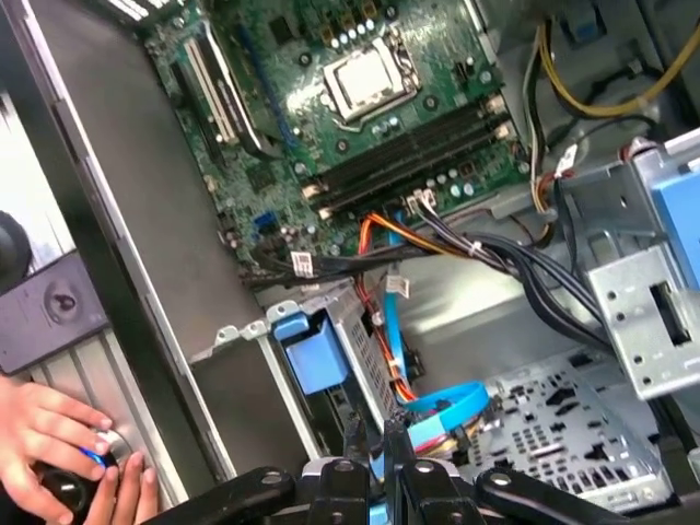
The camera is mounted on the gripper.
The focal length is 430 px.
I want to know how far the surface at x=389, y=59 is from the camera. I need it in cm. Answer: 33 cm
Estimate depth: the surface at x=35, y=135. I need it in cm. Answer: 21 cm
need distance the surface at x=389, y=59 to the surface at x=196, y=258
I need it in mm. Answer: 207 mm
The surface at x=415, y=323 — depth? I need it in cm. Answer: 36 cm
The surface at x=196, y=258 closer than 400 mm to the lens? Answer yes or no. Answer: yes
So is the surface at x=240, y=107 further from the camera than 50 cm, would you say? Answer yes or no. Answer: no
